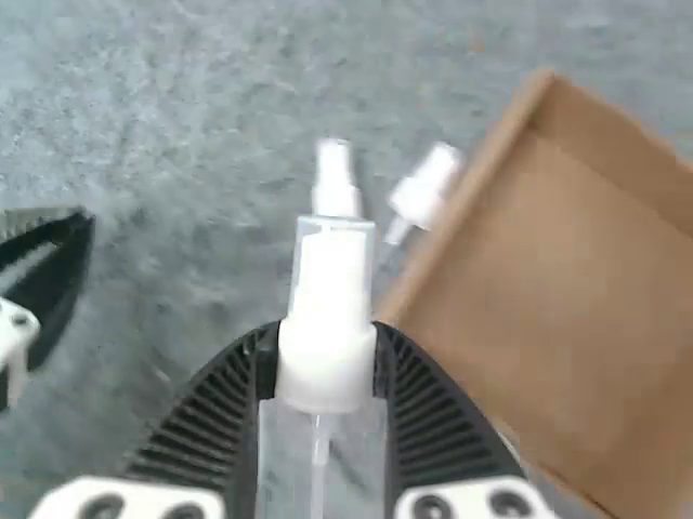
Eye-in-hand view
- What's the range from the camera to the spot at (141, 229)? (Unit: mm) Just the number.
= 279
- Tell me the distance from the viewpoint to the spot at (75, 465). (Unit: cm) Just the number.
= 25.7
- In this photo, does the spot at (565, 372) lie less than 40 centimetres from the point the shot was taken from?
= yes
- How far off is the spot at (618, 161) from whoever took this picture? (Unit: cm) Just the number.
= 29.4
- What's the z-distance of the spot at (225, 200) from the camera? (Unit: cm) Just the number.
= 28.3
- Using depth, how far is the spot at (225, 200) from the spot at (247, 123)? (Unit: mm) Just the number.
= 48
